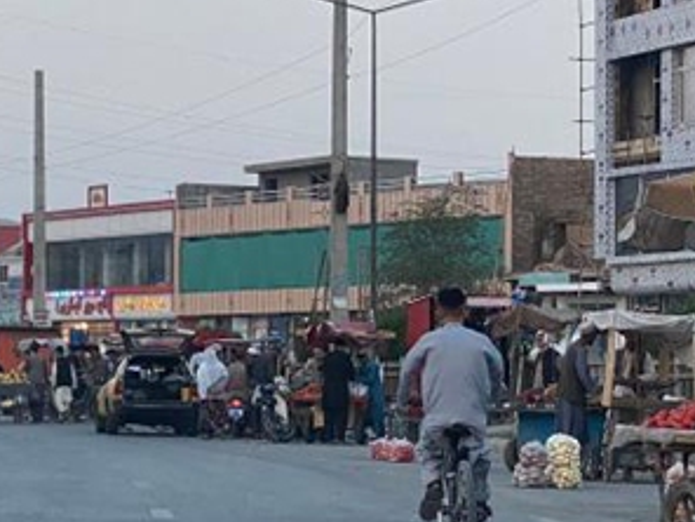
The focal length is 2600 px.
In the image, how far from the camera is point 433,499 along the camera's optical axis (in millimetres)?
18517

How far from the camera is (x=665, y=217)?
19138mm

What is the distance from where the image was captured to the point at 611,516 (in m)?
25.5

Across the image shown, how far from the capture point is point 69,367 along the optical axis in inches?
2502

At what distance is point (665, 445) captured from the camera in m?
16.9

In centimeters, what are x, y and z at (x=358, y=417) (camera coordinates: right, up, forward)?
(20, -297, 4961)

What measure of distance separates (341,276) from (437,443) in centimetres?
3454

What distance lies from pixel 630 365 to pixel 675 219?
15.6 metres

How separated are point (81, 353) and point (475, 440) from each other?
48.1 metres

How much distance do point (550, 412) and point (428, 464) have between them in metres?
16.8

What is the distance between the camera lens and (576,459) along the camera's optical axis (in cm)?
3173

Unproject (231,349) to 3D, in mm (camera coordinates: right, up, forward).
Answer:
(-2510, -1904, 56428)

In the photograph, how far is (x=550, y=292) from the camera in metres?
53.0

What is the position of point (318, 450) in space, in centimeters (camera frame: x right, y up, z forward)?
(-51, -331, 4558)

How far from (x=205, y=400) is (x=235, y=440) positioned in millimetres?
2072

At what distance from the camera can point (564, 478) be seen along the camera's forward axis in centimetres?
3166

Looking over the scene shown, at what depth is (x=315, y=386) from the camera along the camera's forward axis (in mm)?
49477

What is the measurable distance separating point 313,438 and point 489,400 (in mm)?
31673
